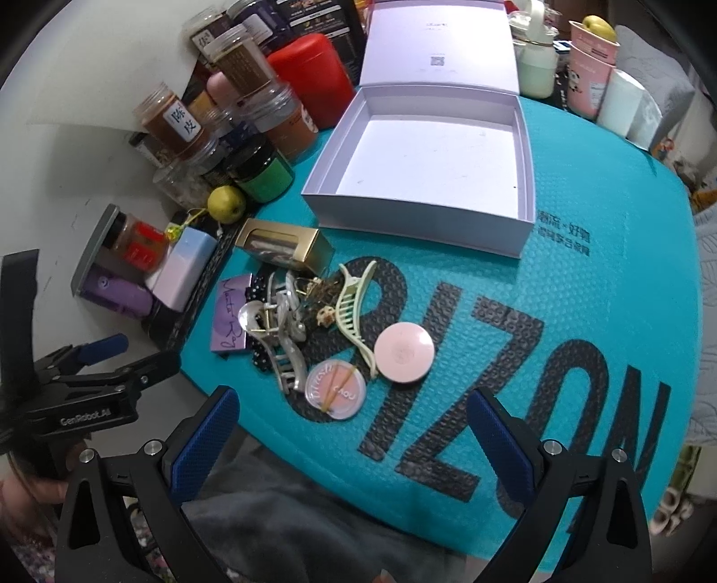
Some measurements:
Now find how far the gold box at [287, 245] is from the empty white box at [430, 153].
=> roughly 0.212 m
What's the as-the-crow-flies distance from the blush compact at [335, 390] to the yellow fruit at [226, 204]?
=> roughly 0.281 m
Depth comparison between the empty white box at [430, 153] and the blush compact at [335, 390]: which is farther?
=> the empty white box
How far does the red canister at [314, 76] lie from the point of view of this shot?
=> roughly 0.286 m
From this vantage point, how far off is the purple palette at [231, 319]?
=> roughly 0.287 m
